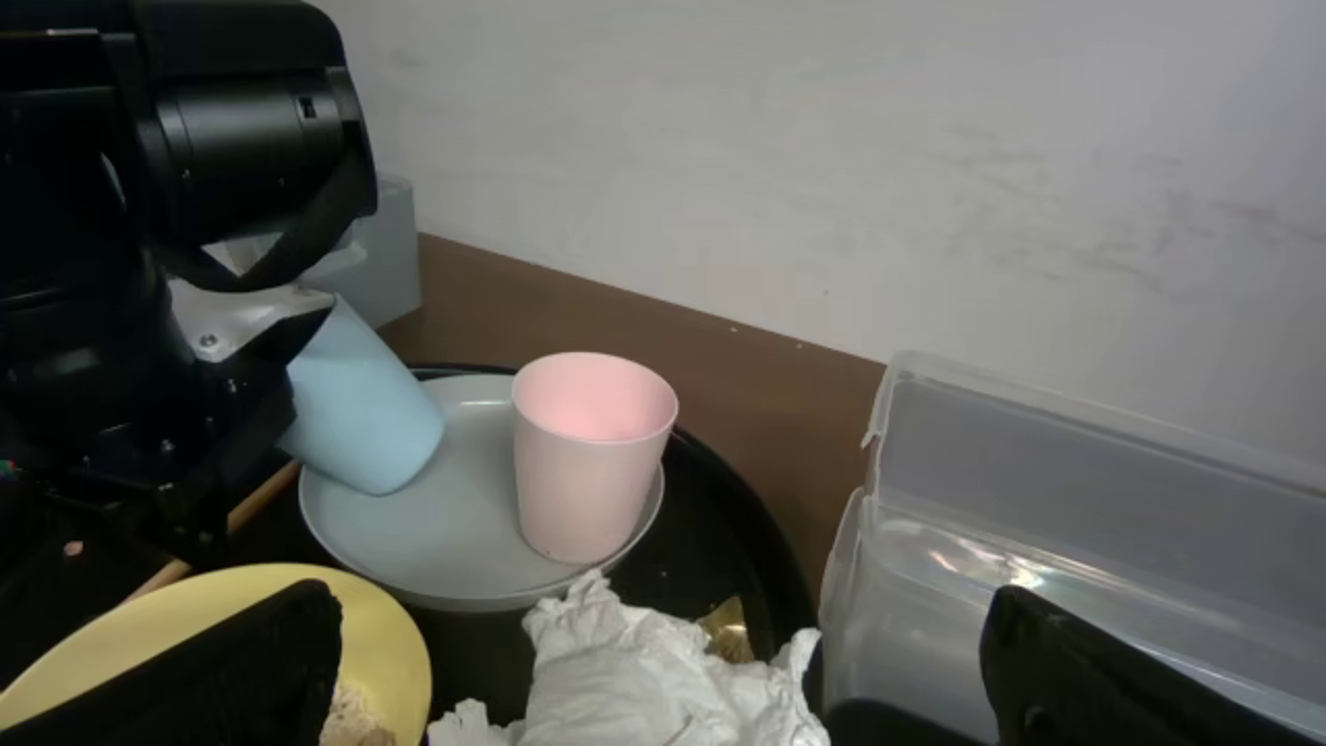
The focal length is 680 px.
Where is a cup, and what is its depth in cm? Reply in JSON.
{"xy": [595, 403], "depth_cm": 34.0}
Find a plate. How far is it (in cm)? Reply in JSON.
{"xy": [429, 539], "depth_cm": 33.5}
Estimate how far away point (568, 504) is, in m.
0.304
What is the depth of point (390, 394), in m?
0.312
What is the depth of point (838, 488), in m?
0.436
